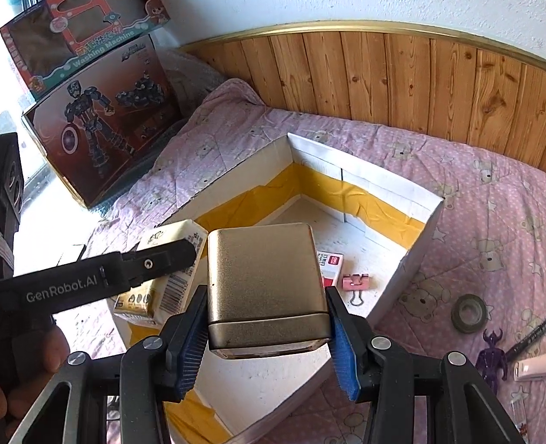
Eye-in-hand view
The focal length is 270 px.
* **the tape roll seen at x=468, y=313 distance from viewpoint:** 239 mm.
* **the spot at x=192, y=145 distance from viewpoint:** 627 mm.
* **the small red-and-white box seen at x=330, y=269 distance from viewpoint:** 317 mm.
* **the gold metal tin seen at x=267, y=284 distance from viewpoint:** 99 mm.
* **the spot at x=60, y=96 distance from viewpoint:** 438 mm.
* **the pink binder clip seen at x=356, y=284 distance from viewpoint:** 305 mm.
